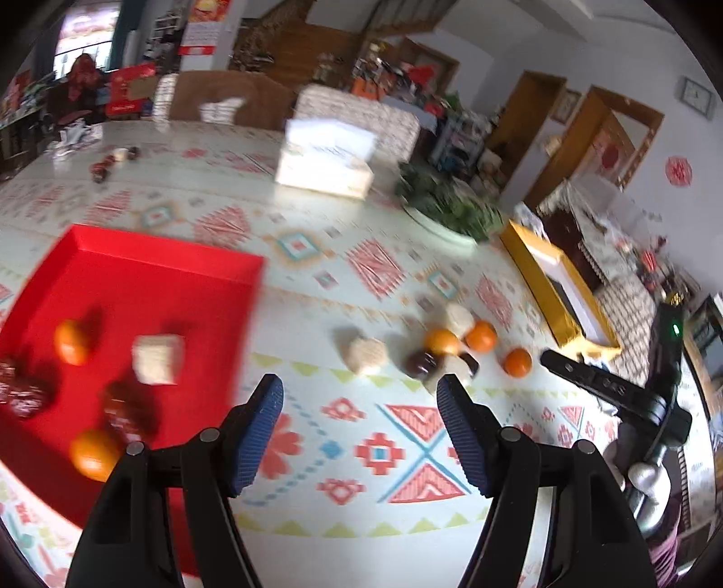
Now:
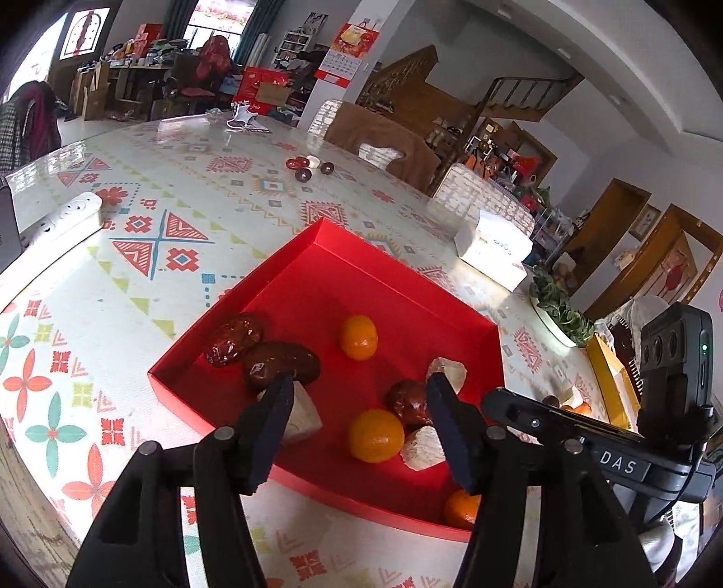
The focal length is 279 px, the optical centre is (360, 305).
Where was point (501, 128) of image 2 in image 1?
[390, 46]
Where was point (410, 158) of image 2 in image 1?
[254, 100]
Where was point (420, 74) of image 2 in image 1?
[298, 17]
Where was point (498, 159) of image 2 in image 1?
[391, 75]
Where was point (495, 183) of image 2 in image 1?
[392, 98]
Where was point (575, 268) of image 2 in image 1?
[501, 163]
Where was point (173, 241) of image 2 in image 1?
out of view
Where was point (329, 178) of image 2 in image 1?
[136, 163]
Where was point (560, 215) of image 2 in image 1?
[473, 115]
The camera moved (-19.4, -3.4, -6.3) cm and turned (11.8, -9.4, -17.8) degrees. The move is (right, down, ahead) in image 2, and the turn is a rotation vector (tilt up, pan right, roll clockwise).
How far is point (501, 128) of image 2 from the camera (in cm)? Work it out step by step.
In image 1: (390, 46)
Lens distortion: too large to triangulate
Depth: about 238.4 cm
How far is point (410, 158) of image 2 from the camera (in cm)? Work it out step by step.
In image 1: (254, 100)
Lens distortion: too large to triangulate
Depth: about 86.0 cm
